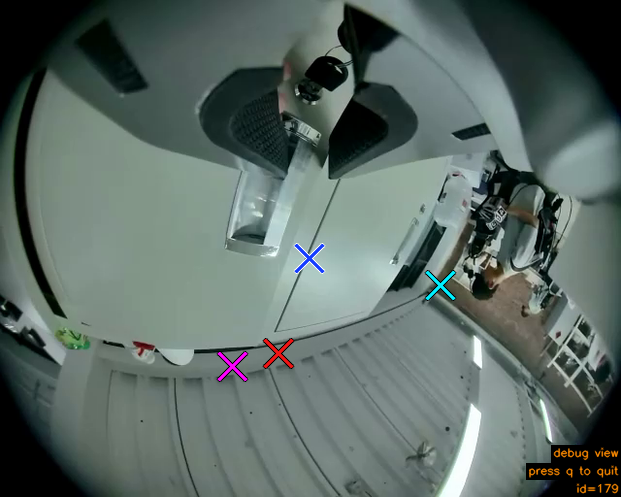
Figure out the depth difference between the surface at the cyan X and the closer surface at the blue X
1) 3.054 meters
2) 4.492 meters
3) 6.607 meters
1) 3.054 meters
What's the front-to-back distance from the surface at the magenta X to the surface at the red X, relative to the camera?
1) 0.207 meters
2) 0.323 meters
1) 0.207 meters
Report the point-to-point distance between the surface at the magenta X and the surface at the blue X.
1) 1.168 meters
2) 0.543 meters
1) 1.168 meters
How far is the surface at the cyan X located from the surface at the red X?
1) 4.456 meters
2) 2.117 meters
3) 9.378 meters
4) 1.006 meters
1) 4.456 meters
